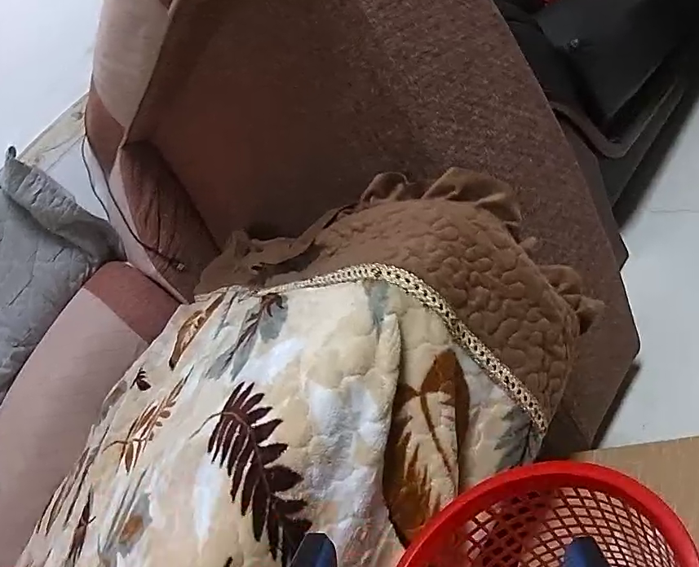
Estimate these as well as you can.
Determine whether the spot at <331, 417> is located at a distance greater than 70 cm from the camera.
no

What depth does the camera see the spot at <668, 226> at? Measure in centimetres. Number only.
85.9

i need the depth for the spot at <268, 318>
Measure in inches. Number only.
18.2

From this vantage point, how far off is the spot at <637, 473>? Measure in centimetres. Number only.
39.3

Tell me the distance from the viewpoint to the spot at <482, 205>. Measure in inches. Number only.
16.5

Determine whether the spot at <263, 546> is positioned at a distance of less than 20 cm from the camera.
no

